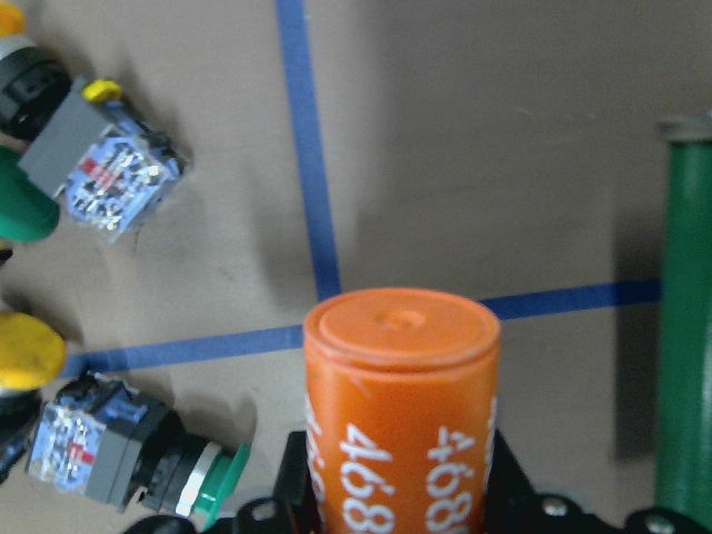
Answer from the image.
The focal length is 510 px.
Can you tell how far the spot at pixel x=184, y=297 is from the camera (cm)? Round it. about 21 cm
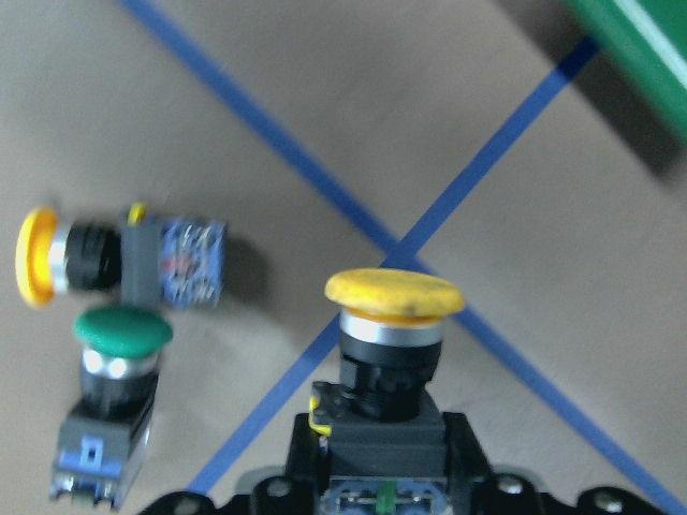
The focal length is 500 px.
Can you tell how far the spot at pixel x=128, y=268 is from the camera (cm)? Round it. about 20 cm
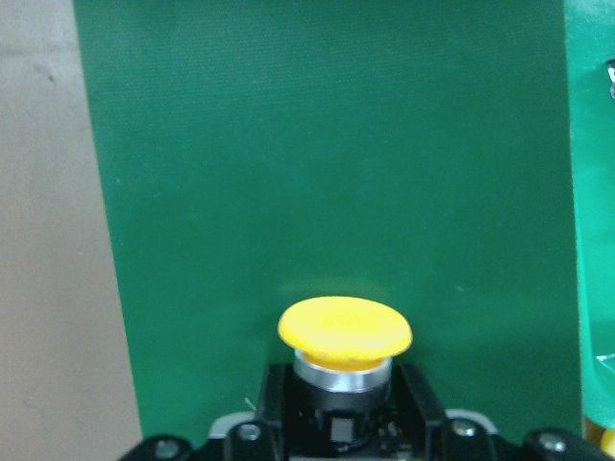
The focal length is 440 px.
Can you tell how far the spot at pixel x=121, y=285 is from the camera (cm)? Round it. about 14 cm
